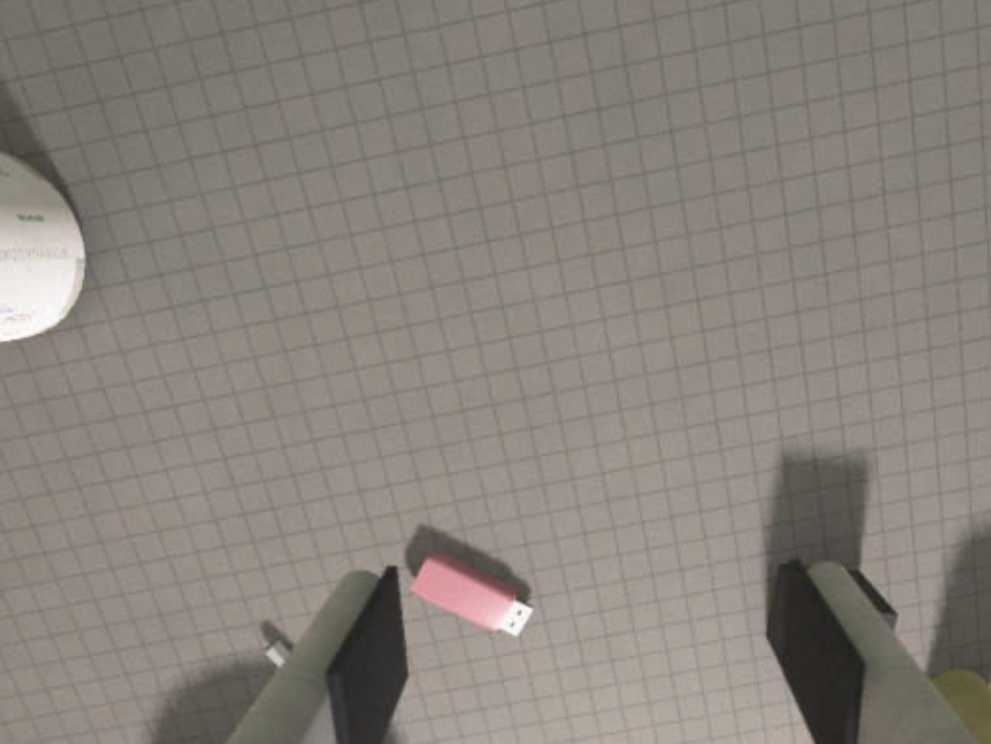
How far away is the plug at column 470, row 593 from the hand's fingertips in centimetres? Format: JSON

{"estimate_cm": 17.2}

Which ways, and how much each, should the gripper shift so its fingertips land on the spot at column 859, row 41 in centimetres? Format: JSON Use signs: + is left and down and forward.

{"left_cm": -9.2, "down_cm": -12.2, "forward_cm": 16.0}

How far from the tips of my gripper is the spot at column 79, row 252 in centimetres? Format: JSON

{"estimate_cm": 23.7}

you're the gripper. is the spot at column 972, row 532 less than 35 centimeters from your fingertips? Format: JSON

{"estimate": true}

